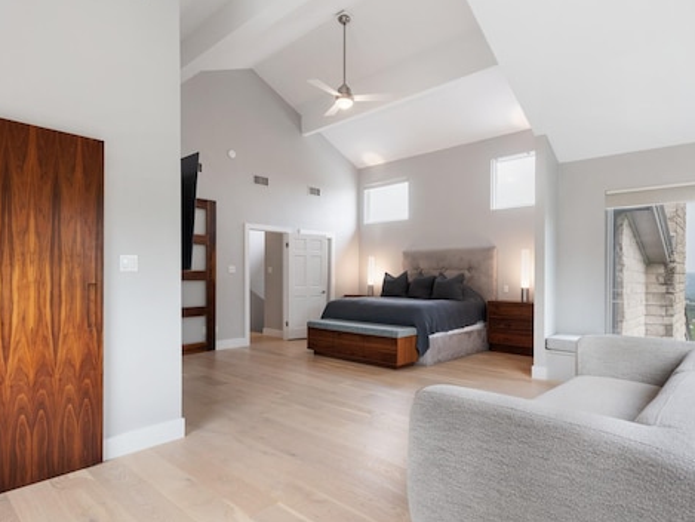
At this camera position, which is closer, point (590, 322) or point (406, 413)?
point (406, 413)

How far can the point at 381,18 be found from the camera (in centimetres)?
530

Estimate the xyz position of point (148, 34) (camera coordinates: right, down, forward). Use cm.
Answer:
(-126, -143, 280)

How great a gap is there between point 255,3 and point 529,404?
3976 millimetres

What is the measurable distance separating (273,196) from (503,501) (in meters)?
6.45

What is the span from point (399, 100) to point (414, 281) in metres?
2.77

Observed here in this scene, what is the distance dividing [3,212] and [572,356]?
460 centimetres

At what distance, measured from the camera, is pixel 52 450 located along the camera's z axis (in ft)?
7.51

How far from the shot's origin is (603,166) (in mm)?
4524

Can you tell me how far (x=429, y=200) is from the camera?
7486 mm

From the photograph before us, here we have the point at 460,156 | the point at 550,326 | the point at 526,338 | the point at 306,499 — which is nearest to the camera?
the point at 306,499

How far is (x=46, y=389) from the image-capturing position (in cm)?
227

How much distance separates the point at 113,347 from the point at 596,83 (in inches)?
166

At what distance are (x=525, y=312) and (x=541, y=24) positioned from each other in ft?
11.8

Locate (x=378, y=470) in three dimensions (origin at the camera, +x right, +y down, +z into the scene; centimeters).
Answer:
(17, 117, 234)

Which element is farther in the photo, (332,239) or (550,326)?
(332,239)

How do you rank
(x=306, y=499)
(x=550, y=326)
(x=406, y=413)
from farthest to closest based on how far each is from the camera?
(x=550, y=326), (x=406, y=413), (x=306, y=499)

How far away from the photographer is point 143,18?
2.78 m

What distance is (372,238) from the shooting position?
8.29m

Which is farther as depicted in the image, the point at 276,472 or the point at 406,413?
the point at 406,413

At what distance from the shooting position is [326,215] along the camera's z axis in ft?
26.1

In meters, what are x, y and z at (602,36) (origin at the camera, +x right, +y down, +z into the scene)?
(1.93, -1.69, 3.26)

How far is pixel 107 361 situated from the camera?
8.38ft
